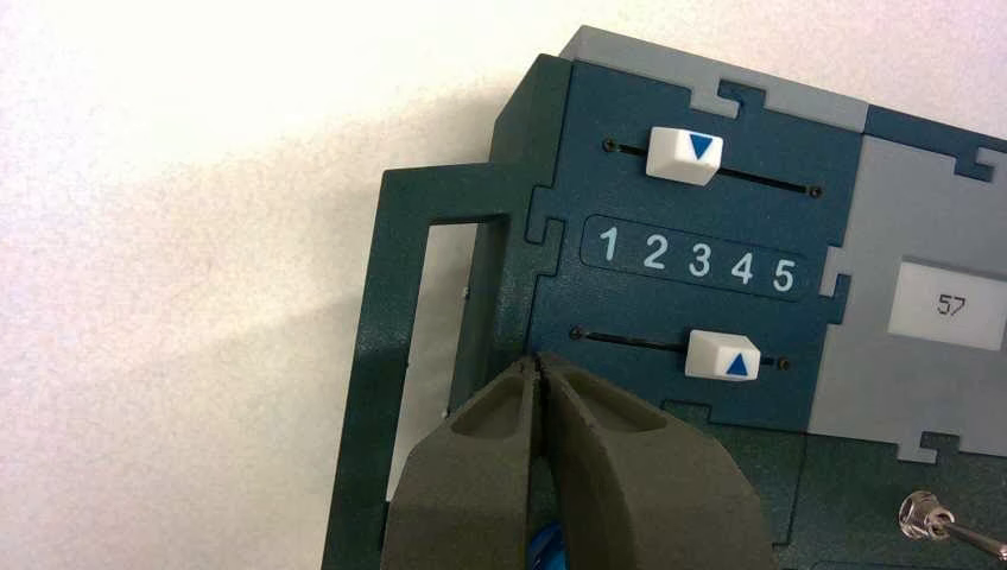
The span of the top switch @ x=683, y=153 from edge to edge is 1.4 centimeters.
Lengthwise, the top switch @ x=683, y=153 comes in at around 2.0 centimeters.
